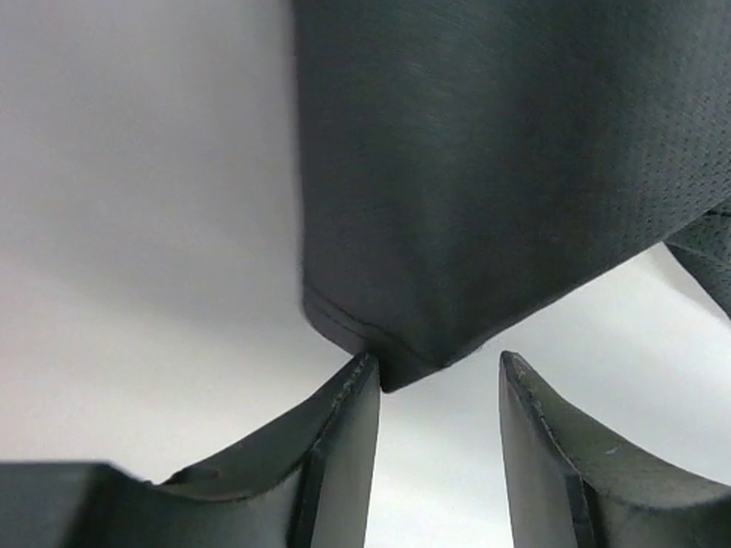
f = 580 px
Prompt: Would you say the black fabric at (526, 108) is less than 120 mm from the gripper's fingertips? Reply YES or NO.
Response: YES

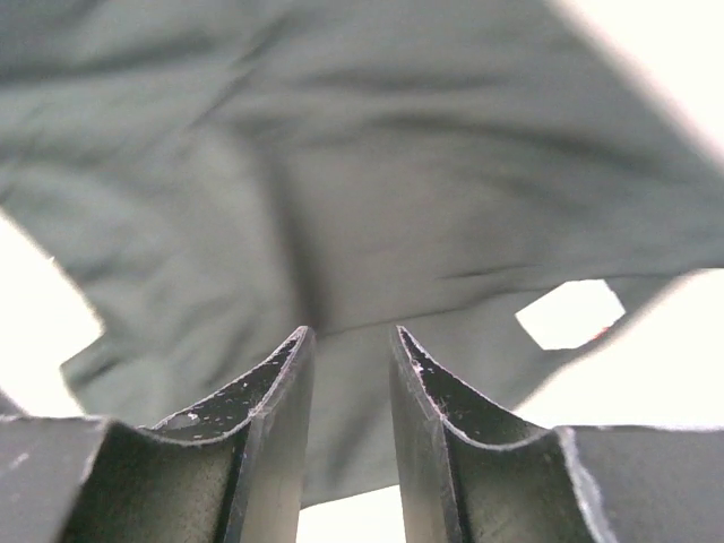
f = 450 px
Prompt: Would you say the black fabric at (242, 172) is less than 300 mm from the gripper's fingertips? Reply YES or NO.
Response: YES

